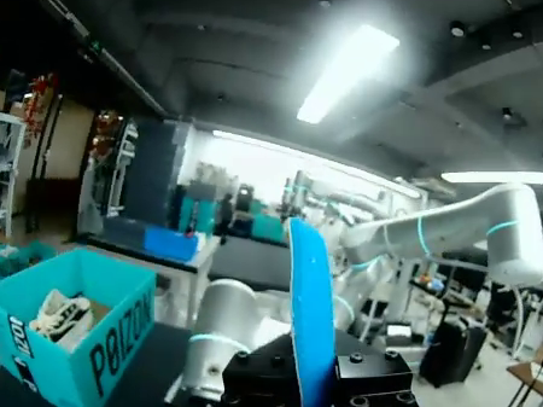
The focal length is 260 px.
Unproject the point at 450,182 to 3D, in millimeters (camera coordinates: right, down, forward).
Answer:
(3581, -542, 4262)

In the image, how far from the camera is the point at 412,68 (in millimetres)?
2198

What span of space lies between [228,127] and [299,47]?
254.7 centimetres

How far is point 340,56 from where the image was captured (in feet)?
5.644

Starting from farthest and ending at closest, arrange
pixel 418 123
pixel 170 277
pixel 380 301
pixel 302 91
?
pixel 302 91, pixel 418 123, pixel 380 301, pixel 170 277

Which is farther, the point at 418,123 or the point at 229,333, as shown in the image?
the point at 418,123

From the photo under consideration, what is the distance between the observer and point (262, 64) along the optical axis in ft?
10.575

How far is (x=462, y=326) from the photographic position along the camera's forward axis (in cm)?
142.3

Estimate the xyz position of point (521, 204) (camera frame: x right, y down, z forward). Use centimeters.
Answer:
(41.9, -1.8, 27.8)

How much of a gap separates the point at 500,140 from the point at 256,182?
4173 mm

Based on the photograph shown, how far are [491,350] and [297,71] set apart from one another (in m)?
4.670

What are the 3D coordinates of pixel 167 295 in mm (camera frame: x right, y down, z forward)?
(-722, 579, 1535)

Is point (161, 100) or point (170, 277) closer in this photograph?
point (170, 277)

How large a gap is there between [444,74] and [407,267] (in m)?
1.939

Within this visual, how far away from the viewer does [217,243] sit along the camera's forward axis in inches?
79.86

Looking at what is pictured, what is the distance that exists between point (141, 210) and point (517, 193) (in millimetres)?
1948

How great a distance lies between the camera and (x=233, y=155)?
16.030ft

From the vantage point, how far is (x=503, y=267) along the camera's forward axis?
0.922 feet

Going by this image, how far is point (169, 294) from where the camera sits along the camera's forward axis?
60.97 inches

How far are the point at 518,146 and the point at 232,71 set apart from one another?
4.391m

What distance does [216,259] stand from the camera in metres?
1.596

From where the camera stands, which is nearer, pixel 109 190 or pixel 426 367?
pixel 426 367

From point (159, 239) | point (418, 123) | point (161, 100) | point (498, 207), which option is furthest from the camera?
point (161, 100)
